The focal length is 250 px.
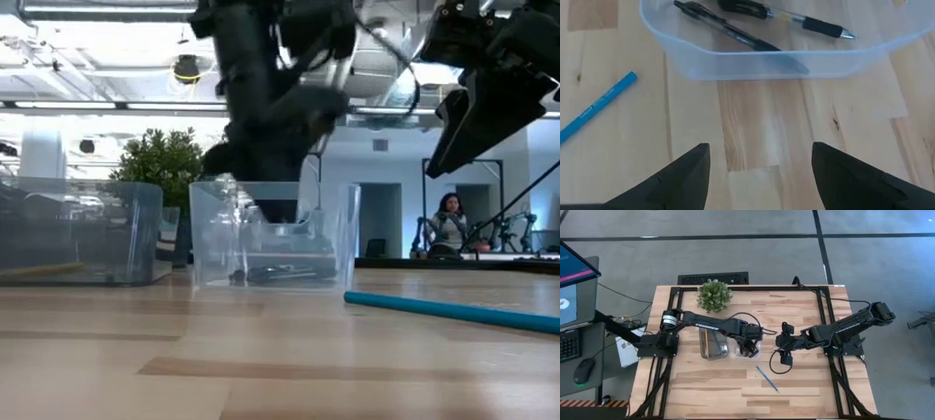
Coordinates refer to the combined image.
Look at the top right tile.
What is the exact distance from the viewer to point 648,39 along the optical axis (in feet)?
0.76

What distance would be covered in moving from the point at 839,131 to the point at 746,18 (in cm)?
14.0

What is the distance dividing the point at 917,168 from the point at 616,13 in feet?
1.02

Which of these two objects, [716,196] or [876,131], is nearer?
[716,196]

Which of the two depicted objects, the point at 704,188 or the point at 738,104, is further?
the point at 738,104

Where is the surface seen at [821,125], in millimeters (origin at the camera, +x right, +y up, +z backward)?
(65, -19, -225)

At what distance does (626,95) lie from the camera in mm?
212

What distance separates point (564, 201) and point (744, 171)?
0.459 ft

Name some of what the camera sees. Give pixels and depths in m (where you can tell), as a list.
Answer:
- pencil (562,138): 0.192 m
- clear bin (744,65)

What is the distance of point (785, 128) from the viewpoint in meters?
0.22

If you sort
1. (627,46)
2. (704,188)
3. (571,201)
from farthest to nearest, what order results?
(627,46) → (571,201) → (704,188)

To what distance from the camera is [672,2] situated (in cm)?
24.6

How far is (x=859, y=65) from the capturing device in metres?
0.25

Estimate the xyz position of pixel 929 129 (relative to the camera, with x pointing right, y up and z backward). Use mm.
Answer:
(168, -23, -237)

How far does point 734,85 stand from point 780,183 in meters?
0.09

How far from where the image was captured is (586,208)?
3.5 centimetres

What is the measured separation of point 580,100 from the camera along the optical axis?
0.21 meters

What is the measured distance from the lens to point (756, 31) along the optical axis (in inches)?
9.74
